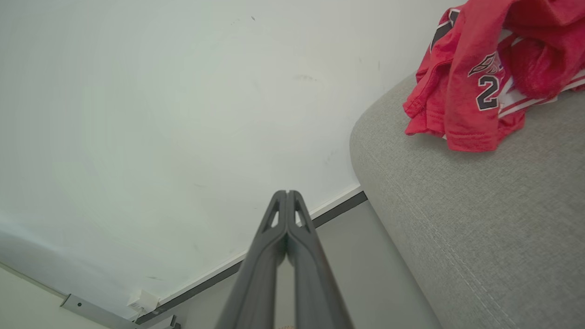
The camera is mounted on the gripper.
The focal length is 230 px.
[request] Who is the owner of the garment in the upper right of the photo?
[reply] The photo does not indicate the owner.
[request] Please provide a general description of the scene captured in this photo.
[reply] The photo shows a tilted view of an indoor space with a plain white wall, a dark strip along its base and a grey floor. On the right, a crumpled red garment with a number on it rests on a grey upholstered surface. The closed fingers of a gripper extend into view from the bottom edge.
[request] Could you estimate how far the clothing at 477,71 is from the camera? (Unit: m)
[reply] Approximately 0.20 m
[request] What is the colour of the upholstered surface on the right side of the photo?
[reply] Grey.
